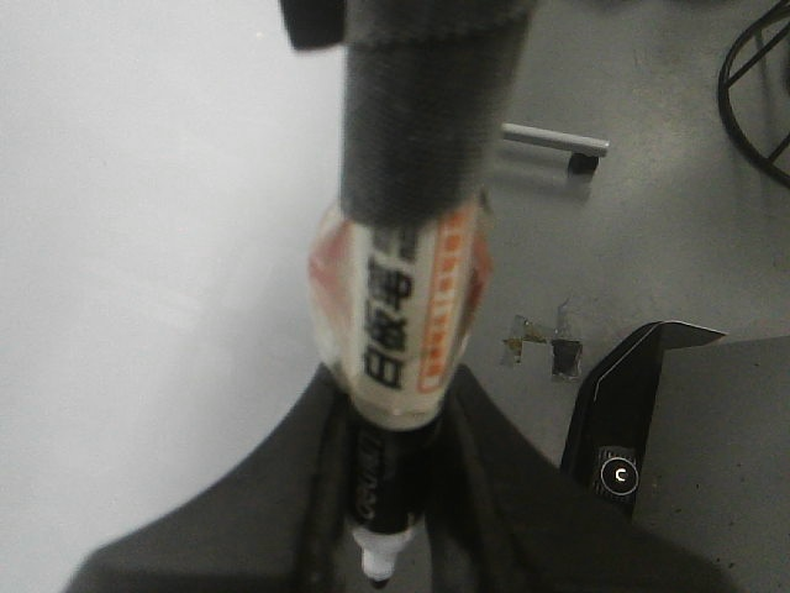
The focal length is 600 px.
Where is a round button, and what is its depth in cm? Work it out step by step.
Pixel: (619, 470)
Edges: (619, 457), (619, 494)
Size in the image = 494 − 457 = 37 px
Actual size ≈ 4.8 cm
Distance from the camera = focal length × actual size / size in the image = 600 × 4.8 / 37 = 77.8 cm
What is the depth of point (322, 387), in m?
0.106
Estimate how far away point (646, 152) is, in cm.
113.6
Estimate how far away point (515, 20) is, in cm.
6.8
